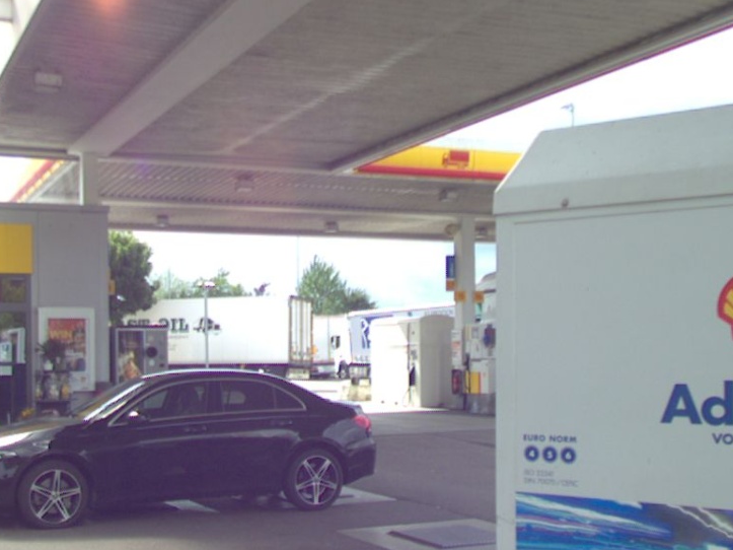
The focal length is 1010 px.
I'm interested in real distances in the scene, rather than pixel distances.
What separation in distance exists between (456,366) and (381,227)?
4.85m

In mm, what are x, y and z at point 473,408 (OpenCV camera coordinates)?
(2560, 3148, 24816)

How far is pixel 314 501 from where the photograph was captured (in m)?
10.5

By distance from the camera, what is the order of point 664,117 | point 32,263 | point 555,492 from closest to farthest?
point 664,117, point 555,492, point 32,263

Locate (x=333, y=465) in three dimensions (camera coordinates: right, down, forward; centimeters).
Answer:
(-35, 194, 1057)

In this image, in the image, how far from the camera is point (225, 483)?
9.84 m

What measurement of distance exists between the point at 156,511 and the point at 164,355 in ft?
24.3

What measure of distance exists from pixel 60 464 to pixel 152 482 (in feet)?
3.02

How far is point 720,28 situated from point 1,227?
14.6 metres

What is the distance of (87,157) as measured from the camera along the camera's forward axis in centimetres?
1713

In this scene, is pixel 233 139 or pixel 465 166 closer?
pixel 233 139

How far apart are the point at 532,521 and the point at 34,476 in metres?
4.70

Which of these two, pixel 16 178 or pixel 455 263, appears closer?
pixel 16 178

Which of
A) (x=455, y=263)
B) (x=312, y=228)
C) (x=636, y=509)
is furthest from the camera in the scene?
(x=312, y=228)

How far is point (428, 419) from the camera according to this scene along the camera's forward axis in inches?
933

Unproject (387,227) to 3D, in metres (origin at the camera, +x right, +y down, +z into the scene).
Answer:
(0.55, -1.29, 29.19)

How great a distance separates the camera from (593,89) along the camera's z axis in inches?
142

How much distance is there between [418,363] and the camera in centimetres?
2750

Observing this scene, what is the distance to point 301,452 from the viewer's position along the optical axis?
10.5 m

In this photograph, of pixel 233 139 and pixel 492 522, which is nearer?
pixel 492 522

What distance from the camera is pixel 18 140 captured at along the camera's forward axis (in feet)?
53.1

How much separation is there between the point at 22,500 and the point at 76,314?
792cm

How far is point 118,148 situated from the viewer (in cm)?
1680
